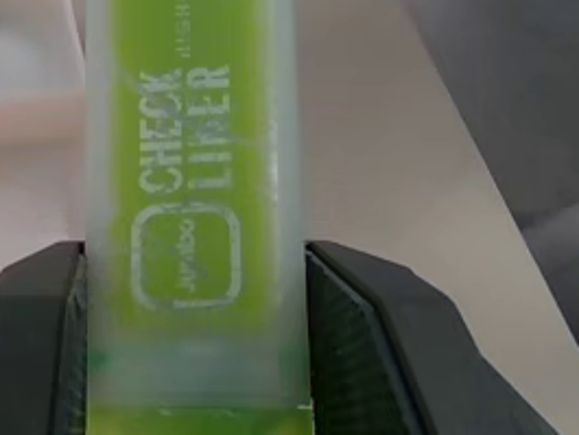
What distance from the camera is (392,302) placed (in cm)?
8.1

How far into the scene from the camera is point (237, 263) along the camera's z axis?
9.3 centimetres

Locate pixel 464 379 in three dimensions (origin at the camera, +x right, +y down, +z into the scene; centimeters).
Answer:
(1.3, 1.3, 7.2)

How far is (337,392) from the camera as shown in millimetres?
88

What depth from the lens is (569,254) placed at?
424 mm

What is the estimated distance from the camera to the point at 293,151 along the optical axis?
3.89 inches

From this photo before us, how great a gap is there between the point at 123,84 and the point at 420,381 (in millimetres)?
49

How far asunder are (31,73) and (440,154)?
120mm

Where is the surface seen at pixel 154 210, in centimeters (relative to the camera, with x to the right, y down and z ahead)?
(-1.5, -0.1, 9.4)

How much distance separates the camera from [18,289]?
0.08 meters

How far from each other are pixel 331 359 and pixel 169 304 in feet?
0.06

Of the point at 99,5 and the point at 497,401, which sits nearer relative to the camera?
the point at 497,401

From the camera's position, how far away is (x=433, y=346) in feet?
0.25

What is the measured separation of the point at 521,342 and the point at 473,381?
6.17 inches

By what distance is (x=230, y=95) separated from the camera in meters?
0.10

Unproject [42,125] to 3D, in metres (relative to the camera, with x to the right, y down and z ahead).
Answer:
(-0.067, -0.025, 0.227)

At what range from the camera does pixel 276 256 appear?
9.4 centimetres

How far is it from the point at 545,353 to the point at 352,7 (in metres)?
0.13
